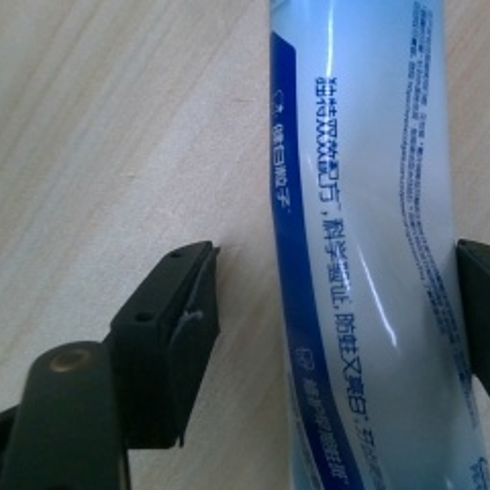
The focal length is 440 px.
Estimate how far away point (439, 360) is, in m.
0.080
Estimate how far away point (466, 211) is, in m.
0.119
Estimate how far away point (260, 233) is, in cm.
11.6
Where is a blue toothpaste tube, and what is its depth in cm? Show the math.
Pixel: (386, 431)
Edge pixels: (279, 251), (454, 238)
Size in pixels = √((454 - 279)² + (251 - 238)²) = 175 px
True size ≈ 3.2 cm
Depth = focal length × true size / size in pixels = 440 × 3.2 / 175 = 8.0 cm
